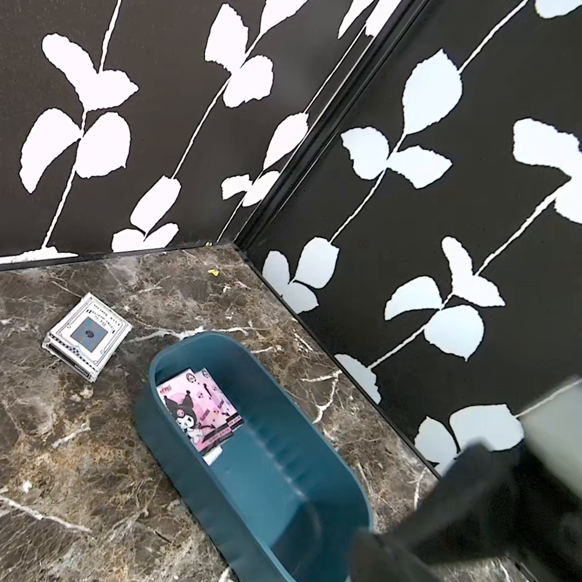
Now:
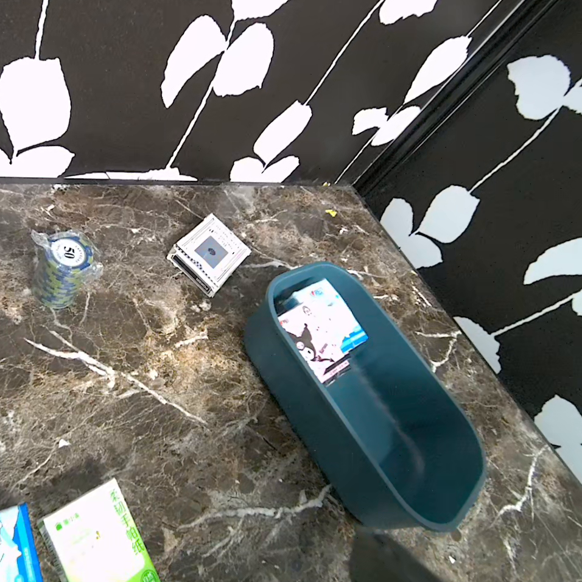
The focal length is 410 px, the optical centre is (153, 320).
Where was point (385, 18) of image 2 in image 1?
[229, 102]
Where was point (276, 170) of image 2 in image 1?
[157, 237]
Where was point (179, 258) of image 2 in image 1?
[54, 346]
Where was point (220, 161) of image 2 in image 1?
[99, 235]
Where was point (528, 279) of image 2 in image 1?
[387, 316]
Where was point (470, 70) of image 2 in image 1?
[313, 139]
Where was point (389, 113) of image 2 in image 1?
[252, 178]
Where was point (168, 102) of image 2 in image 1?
[30, 188]
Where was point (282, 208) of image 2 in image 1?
[166, 274]
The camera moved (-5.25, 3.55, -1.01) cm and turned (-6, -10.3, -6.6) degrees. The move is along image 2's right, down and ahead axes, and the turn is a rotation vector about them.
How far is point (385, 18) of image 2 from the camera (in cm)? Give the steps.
Match in image 1: (229, 102)
Lens distortion: small, but non-square pixels can throw off triangulation
Depth by eye ≈ 49.9 cm
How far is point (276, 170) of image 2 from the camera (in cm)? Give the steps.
Match in image 1: (157, 237)
Lens distortion: small, but non-square pixels can throw off triangulation
Depth by eye ≈ 66.7 cm
